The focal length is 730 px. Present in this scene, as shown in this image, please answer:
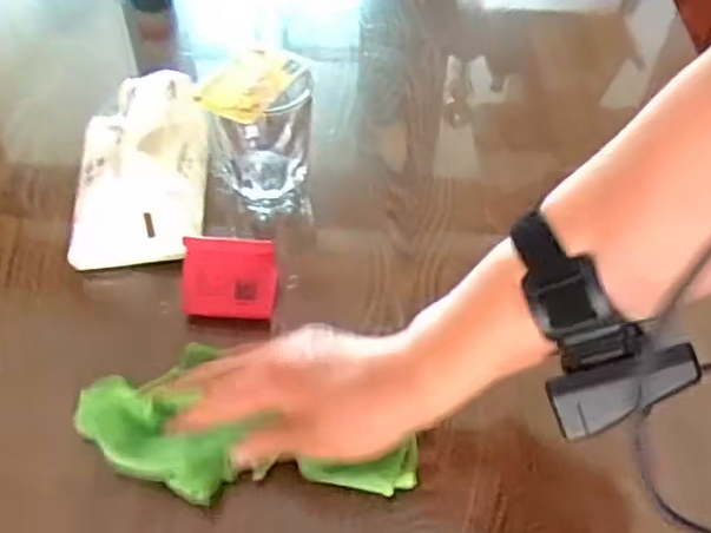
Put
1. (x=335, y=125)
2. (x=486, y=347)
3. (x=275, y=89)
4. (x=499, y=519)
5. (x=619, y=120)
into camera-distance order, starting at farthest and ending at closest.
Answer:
(x=619, y=120) → (x=335, y=125) → (x=275, y=89) → (x=499, y=519) → (x=486, y=347)

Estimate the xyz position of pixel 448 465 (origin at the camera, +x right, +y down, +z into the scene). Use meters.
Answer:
(0.055, 0.117, 0.432)

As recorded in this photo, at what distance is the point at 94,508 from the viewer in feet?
1.42

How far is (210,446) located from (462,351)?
0.489ft

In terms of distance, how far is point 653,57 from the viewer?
2111 mm

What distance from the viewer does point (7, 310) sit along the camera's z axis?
19.58 inches

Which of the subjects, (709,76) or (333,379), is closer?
(709,76)

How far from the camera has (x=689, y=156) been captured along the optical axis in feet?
1.01

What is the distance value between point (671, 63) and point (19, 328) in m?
2.15

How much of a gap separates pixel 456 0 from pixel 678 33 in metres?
0.67

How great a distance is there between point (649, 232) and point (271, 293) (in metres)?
0.25

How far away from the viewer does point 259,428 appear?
40.0 cm

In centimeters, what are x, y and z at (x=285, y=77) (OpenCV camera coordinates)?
(-4.9, -13.5, 52.1)

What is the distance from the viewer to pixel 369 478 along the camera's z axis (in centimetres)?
40.8

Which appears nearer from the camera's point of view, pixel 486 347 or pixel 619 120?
pixel 486 347

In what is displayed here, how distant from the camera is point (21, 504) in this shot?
0.43 m

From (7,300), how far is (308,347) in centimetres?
22.6

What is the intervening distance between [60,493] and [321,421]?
6.78 inches

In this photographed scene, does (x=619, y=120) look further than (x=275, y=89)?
Yes

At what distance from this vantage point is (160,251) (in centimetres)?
51.5

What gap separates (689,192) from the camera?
1.019 ft

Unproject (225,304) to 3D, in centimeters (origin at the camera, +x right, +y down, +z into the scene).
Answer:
(-8.6, 2.5, 48.5)

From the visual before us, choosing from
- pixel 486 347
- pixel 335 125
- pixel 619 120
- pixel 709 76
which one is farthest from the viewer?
pixel 619 120
